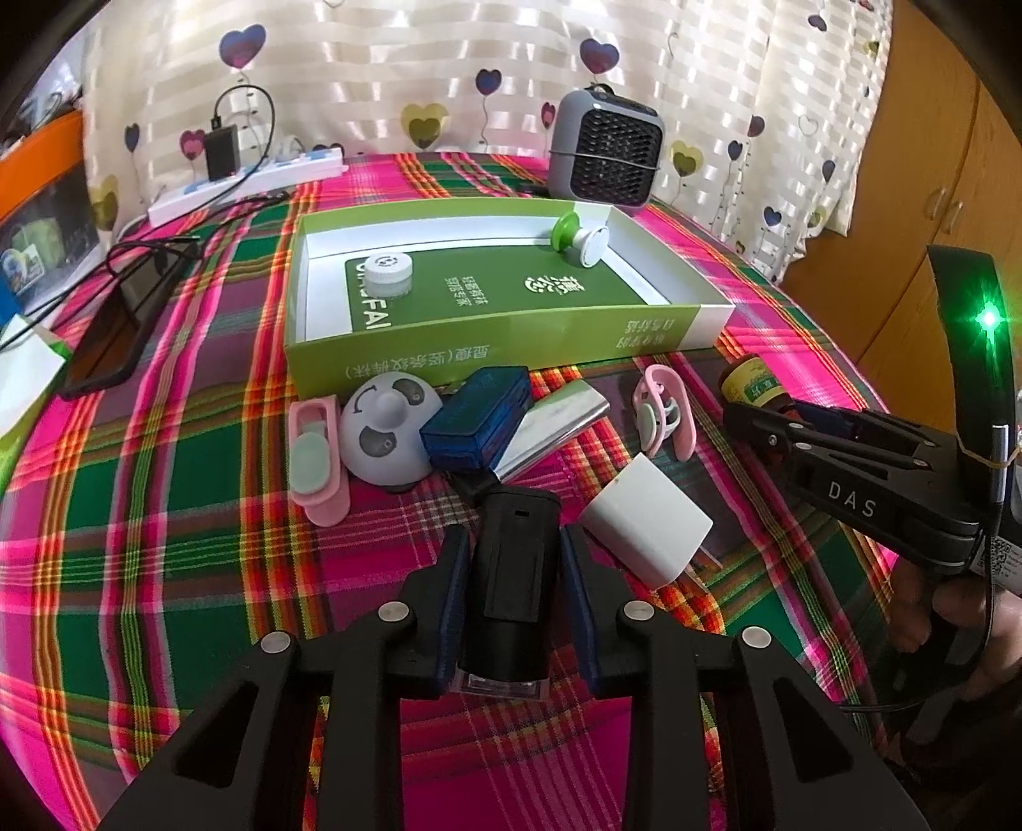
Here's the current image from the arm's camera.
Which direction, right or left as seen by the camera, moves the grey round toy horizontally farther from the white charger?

left

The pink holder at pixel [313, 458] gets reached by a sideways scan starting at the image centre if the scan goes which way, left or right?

left

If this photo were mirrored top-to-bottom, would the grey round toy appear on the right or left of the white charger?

left

